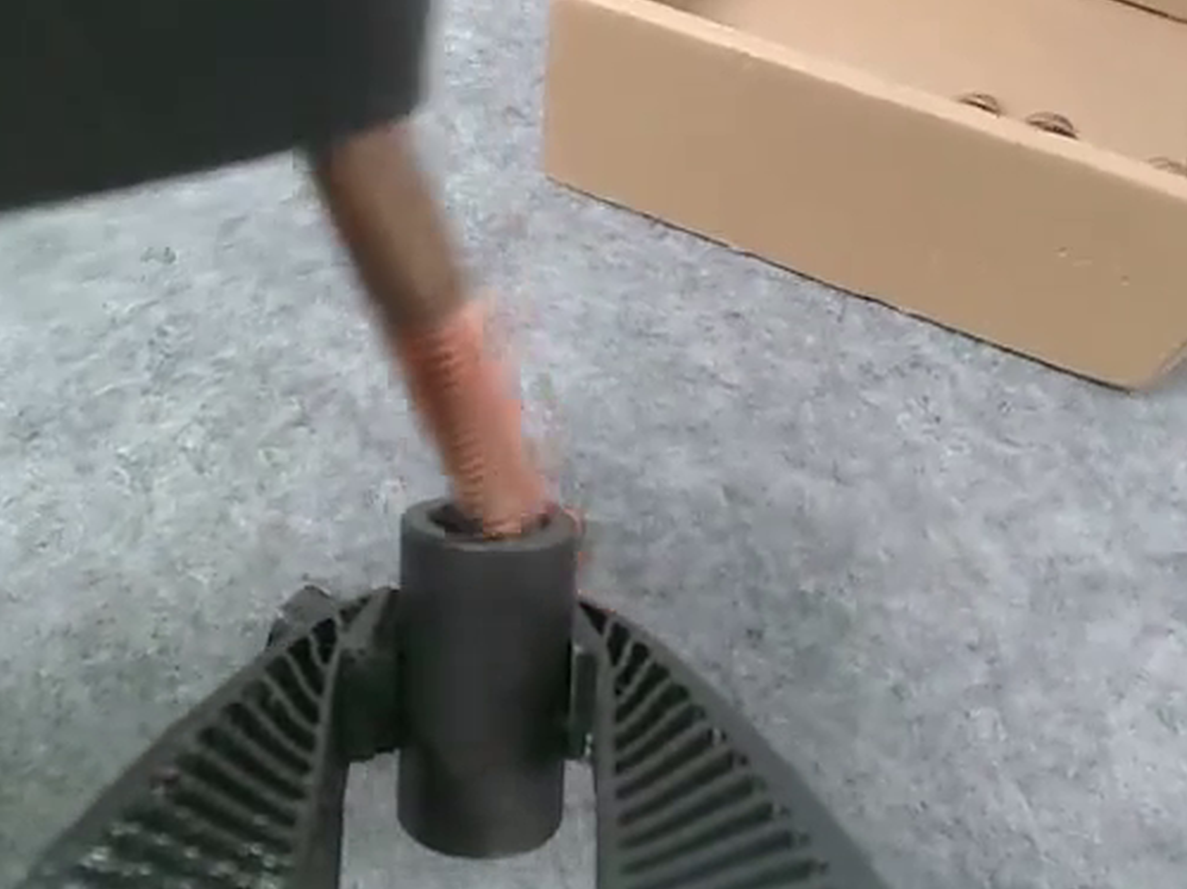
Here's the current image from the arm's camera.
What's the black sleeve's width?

Around 1.9cm across.

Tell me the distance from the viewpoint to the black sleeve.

Somewhere near 11.5cm.

